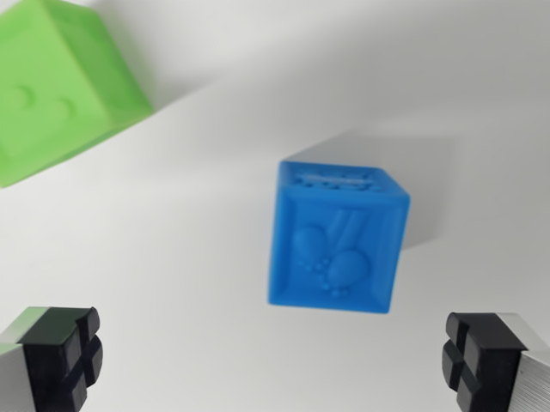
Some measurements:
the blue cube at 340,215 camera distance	18.3 cm
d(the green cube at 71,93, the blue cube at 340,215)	11.5 cm
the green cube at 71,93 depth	16.6 cm
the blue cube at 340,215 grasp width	5.4 cm
